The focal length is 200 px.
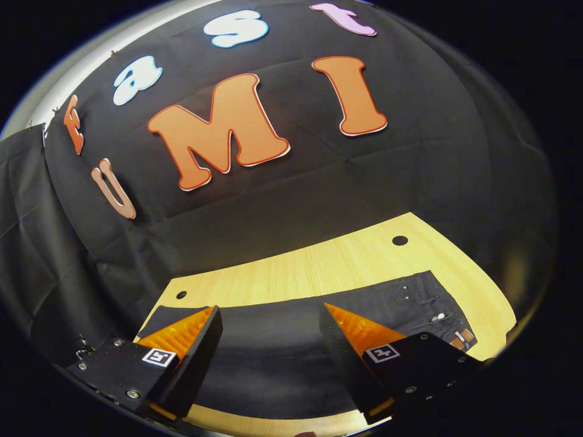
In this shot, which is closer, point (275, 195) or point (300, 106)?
point (300, 106)

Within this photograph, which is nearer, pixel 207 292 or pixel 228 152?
pixel 228 152

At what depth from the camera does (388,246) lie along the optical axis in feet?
1.92

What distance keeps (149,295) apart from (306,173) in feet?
3.59

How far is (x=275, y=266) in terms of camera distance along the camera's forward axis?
683 millimetres

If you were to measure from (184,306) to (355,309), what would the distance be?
57.7 cm

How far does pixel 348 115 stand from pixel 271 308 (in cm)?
65.3

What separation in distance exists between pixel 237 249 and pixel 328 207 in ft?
1.19

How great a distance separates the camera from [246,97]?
413mm

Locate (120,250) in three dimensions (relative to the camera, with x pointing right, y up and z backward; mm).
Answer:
(-823, -177, -661)

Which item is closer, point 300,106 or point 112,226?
point 300,106

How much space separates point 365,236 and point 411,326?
0.43 m

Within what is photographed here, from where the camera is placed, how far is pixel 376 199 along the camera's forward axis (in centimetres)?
64.3

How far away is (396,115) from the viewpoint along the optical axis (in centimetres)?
47.7

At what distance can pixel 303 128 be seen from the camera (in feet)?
1.58

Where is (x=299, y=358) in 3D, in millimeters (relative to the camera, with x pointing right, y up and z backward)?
(31, -329, -307)

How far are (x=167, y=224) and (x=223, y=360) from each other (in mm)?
547

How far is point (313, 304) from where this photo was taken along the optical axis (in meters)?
0.46

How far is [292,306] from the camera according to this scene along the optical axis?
470 millimetres

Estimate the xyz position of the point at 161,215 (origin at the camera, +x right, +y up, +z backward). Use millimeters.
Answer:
(-460, 14, -579)

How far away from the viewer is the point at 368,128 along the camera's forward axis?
1.629 ft
